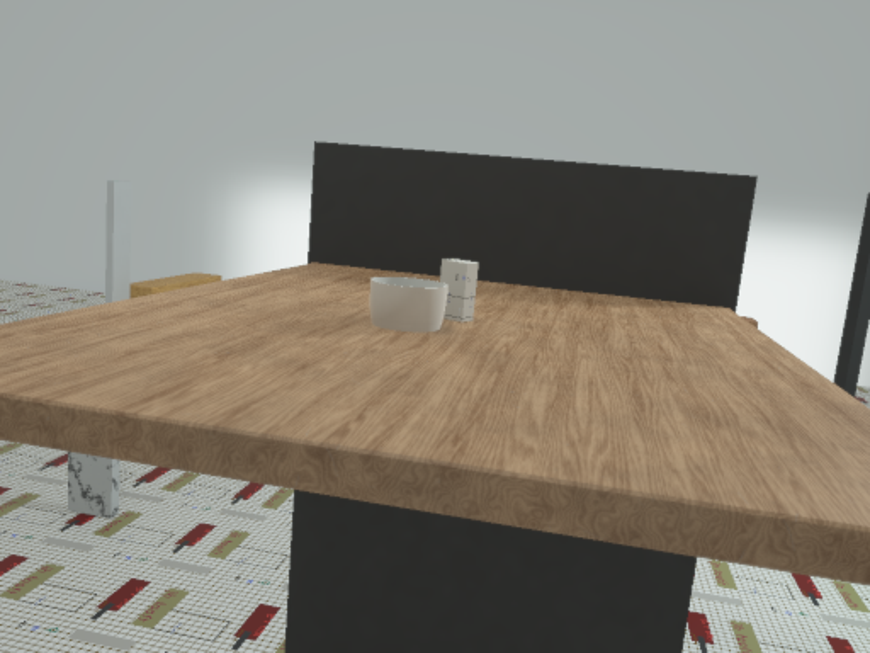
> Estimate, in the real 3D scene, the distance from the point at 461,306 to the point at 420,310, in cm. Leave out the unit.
9.9
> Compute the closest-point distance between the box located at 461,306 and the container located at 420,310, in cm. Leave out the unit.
3.5
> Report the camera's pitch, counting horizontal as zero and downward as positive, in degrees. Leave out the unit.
10
